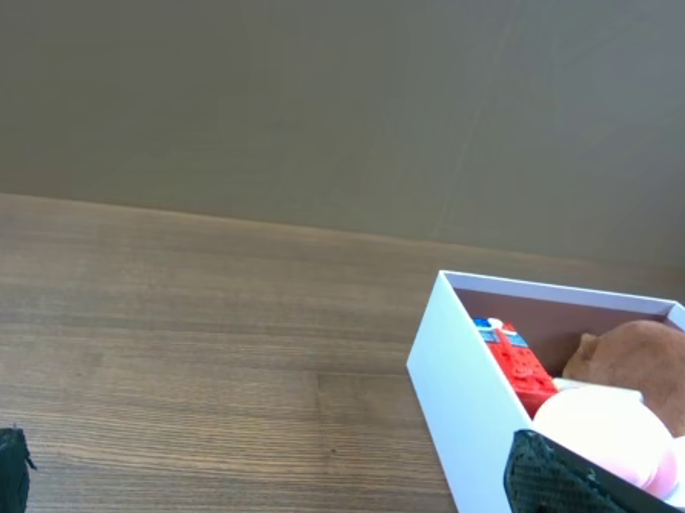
Query: What is the current distance between the fingertips and the brown plush toy at (645, 358) in cm?
Result: 34.7 cm.
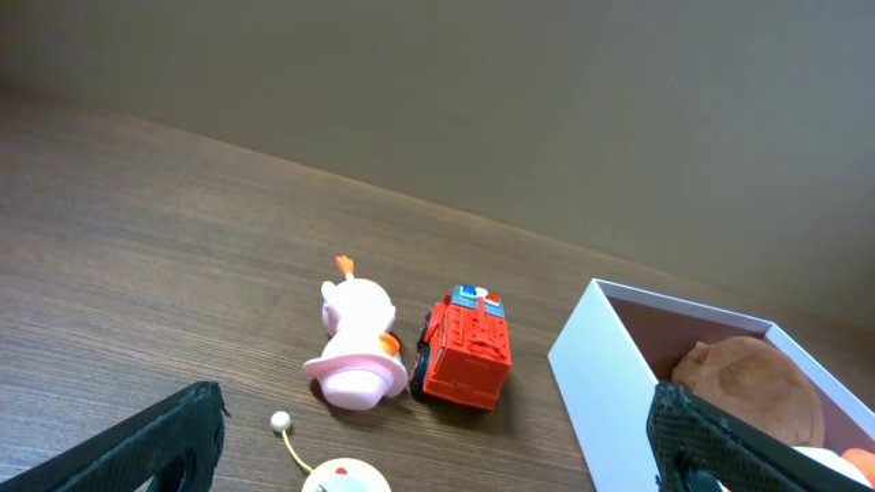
Query: What is the current distance between the fingertips and the brown plush toy at (736, 373) in cm?
Result: 35.3 cm.
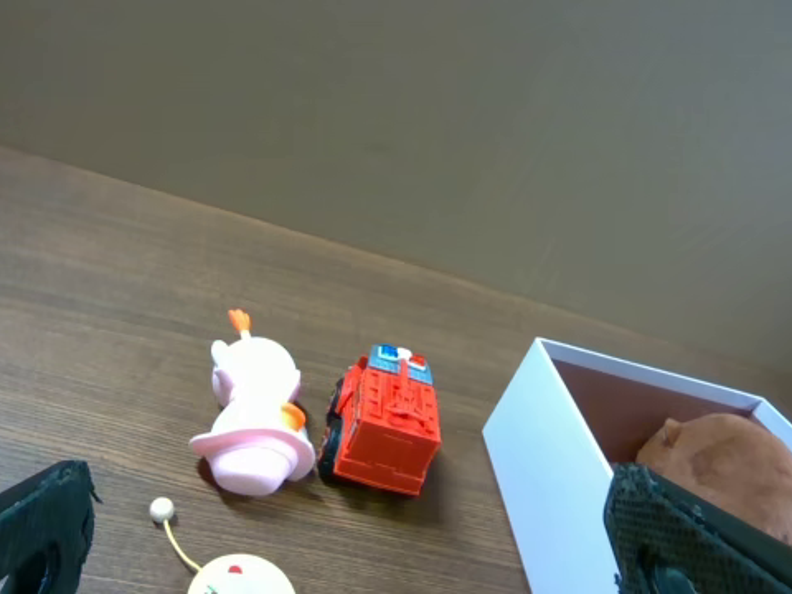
Query: What is the current distance between the fingertips and the brown plush toy at (723, 459) in cm?
Result: 35.1 cm.
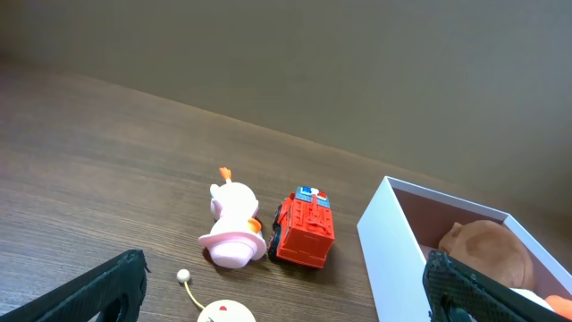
Query: What is the current distance between the fingertips and the brown plush toy at (481, 244) in cm?
Result: 35.4 cm.
